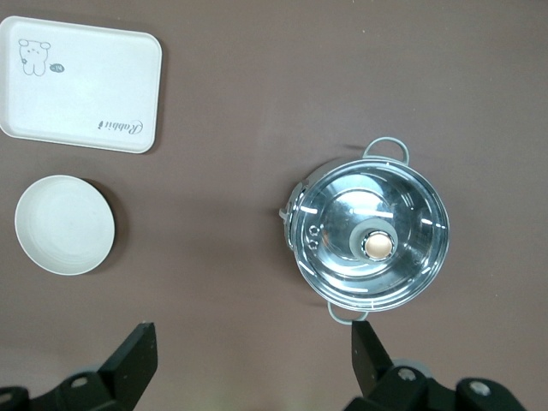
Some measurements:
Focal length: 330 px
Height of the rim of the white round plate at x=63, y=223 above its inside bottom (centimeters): 1.7 cm
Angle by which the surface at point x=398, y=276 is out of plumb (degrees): 23°
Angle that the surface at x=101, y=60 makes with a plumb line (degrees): 89°
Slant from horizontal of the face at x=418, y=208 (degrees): 78°
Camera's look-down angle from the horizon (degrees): 82°
